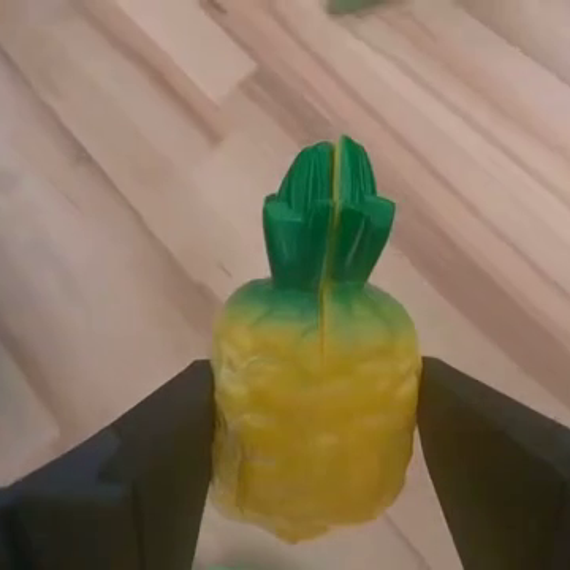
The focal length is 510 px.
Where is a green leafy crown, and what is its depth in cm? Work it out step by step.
Location: (328, 238)
Opposite edges: (318, 143), (338, 283)
Size in pixels = √((338 - 318)² + (283 - 143)²) = 141 px
True size ≈ 2.8 cm
Depth = focal length × true size / size in pixels = 510 × 2.8 / 141 = 10.1 cm
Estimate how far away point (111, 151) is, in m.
0.380
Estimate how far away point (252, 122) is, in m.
0.358
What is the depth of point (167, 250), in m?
0.357
